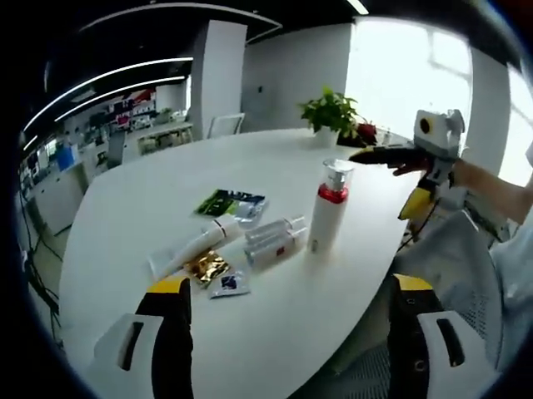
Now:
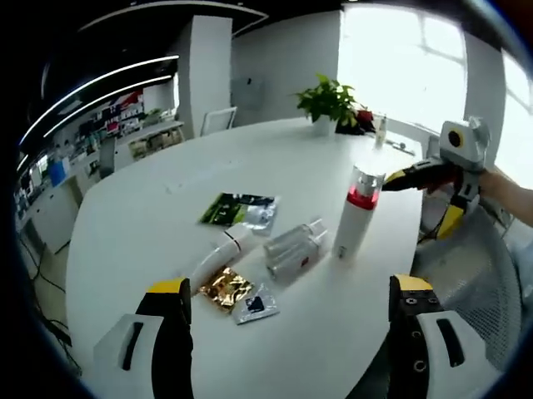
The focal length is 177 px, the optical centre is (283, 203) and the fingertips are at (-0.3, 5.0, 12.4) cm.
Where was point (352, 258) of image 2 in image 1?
[325, 253]
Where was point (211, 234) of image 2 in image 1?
[203, 222]
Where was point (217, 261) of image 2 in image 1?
[203, 244]
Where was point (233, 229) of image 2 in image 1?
[222, 218]
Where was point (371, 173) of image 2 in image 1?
[340, 170]
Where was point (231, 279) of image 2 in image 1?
[212, 259]
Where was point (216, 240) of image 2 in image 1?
[205, 226]
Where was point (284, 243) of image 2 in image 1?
[264, 233]
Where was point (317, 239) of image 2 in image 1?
[296, 234]
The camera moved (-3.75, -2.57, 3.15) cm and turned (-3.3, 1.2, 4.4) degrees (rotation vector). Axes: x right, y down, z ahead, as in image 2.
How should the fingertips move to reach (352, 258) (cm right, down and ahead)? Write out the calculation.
In image 1: (325, 253)
Lens distortion: too large to triangulate
Estimated depth ≈ 25.6 cm
Right of the camera ≈ 10.9 cm
Down from the camera ≈ 8.7 cm
From the fingertips = (right, down, depth) - fingertips = (10.9, 8.7, 25.6) - (-0.3, 5.0, 12.4) = (11.2, 3.7, 13.2) cm
Is that point where the fingertips would close? no
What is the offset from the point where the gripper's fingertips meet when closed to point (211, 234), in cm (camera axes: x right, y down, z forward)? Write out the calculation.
In image 1: (203, 222)
Lens distortion: small
Corrected for the turn = (203, 222) rotated by (3.3, -1.2, -4.4) degrees = (200, 218)
Parallax in y = 218 - 234 = -16 px
Pixels from centre = 218 - 203 = 15 px
Depth = (focal length · move down - pixels from centre · move ahead) / parallax = (177 · (-2.57) - 15 · 3.15) / (-16) = (-454.89 - 47.25) / (-16) = -502.14 / (-16) = 31.4 cm
Right of the camera ≈ -13.7 cm
Down from the camera ≈ 5.9 cm
From the fingertips = (right, down, depth) - fingertips = (-13.7, 5.9, 31.4) - (-0.3, 5.0, 12.4) = (-13.4, 0.9, 19.0) cm
Is that point where the fingertips would close? no
